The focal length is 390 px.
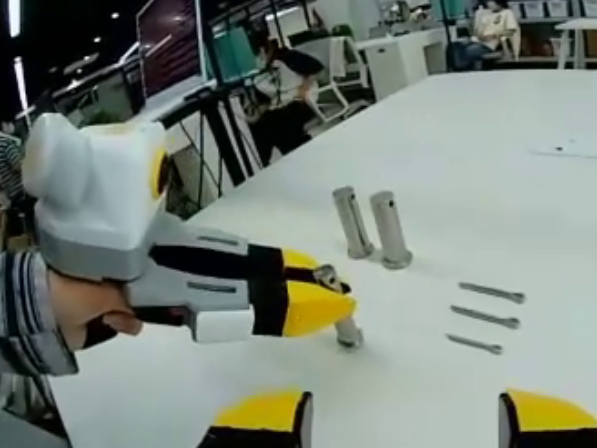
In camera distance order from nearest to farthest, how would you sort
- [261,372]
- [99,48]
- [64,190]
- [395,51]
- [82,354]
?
[64,190] → [261,372] → [82,354] → [395,51] → [99,48]

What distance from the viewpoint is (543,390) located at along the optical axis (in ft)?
0.555

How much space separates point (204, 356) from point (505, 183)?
1.158ft

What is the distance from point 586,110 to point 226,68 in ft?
5.295

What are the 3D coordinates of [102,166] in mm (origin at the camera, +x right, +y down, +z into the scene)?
(-91, -25, 159)

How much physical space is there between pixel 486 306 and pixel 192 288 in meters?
0.194

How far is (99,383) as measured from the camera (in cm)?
31.4

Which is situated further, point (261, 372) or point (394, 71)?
point (394, 71)

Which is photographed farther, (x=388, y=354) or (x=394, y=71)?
(x=394, y=71)

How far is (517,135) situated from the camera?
48.7 centimetres

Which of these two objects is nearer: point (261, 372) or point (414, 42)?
point (261, 372)

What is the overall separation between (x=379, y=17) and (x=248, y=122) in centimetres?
392.3

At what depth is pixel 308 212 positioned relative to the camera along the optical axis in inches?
18.88

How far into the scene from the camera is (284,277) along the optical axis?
23.5 centimetres

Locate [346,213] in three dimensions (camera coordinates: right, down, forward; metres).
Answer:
(0.042, -0.009, 0.338)

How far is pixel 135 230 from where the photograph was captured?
169 millimetres

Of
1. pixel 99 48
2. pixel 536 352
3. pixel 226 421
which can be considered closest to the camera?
pixel 226 421

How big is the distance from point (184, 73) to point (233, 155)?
26.4cm

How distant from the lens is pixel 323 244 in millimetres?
395

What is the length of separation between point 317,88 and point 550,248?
2.502 meters

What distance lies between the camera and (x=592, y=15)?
306.9 cm

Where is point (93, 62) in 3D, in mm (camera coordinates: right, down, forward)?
(-3381, -2460, 5120)

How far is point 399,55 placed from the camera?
309.5 cm
